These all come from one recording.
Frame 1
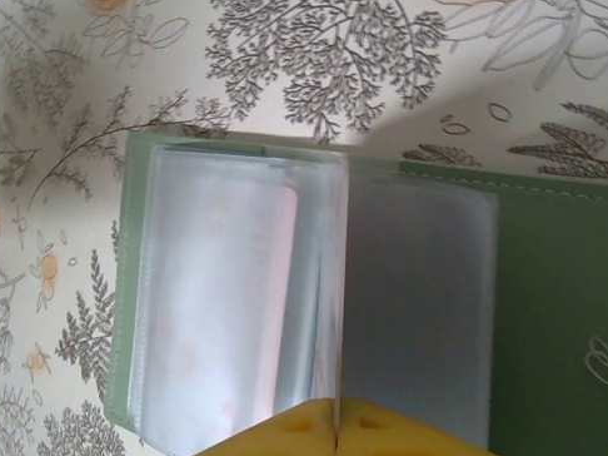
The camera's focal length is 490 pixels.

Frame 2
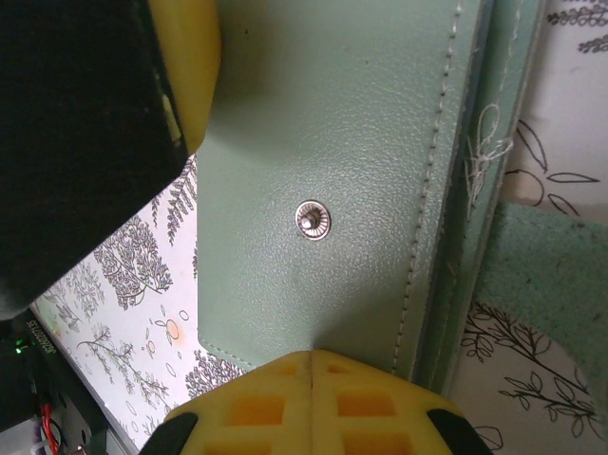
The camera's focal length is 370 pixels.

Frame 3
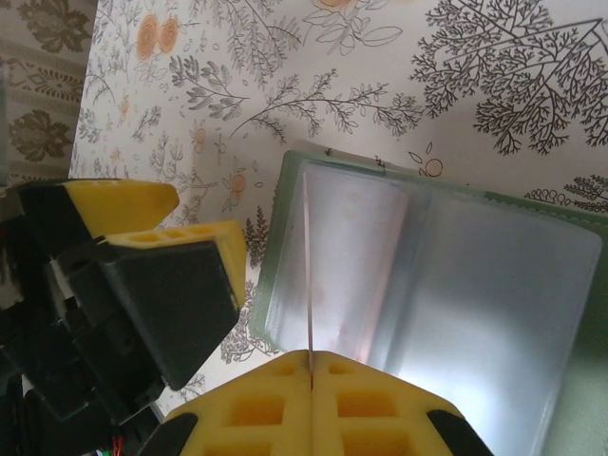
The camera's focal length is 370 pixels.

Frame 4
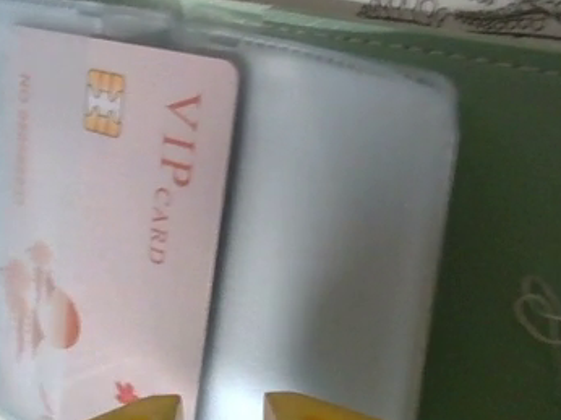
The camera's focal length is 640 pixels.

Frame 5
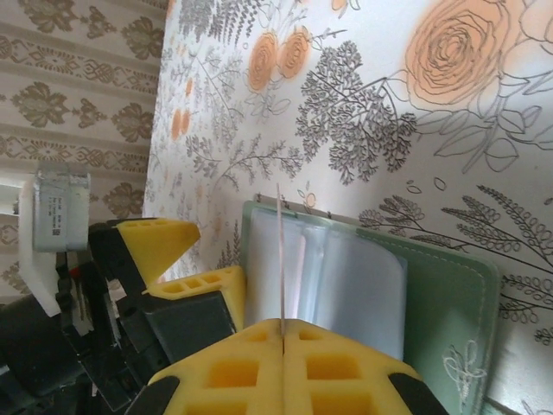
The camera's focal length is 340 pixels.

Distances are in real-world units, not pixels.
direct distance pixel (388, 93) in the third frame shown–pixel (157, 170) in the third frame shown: 213 mm
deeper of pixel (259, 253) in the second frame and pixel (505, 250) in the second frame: pixel (259, 253) in the second frame
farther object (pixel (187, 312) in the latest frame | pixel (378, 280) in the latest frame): pixel (187, 312) in the latest frame
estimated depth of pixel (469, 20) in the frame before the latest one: 92 mm
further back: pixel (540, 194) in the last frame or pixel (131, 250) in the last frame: pixel (131, 250) in the last frame
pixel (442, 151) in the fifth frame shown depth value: 115 mm
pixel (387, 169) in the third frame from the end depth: 164 mm
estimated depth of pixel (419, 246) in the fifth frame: 119 mm
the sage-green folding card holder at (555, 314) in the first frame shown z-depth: 97 mm
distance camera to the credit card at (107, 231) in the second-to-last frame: 120 mm
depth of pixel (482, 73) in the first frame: 109 mm
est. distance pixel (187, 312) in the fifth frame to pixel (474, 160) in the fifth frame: 138 mm
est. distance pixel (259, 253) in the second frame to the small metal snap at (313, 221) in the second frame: 20 mm
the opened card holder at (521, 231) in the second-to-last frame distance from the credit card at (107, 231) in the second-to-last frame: 72 mm
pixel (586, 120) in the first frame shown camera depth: 96 mm
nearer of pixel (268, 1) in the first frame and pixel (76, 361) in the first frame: pixel (268, 1) in the first frame
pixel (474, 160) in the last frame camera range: 106 mm
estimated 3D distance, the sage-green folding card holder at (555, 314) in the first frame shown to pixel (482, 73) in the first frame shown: 55 mm
